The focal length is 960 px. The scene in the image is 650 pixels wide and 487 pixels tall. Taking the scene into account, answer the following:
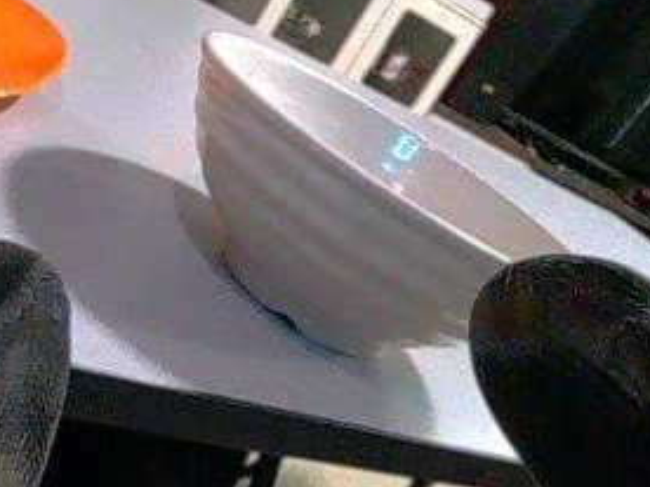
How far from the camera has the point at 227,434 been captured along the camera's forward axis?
25.4cm

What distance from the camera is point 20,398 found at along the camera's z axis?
0.08 metres

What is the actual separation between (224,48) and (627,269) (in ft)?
0.89

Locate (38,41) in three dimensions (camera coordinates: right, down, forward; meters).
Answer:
(-0.124, -0.088, 0.394)

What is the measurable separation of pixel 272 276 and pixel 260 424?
2.54 inches

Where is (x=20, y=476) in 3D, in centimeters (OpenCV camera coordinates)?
(-2.8, 2.1, 8.4)

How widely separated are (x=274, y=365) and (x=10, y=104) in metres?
0.15

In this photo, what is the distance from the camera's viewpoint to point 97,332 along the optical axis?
0.24m

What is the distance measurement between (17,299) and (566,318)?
0.05m

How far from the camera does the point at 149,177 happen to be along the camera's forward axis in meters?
0.37

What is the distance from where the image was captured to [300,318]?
314 millimetres

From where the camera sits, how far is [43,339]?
9.1cm

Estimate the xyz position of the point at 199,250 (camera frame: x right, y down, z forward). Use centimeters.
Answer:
(-4.5, 0.2, 33.0)

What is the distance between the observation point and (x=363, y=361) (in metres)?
0.33

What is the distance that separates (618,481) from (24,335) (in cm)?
5.2

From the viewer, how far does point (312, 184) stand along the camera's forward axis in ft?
0.92

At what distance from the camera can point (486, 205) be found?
15.70 inches
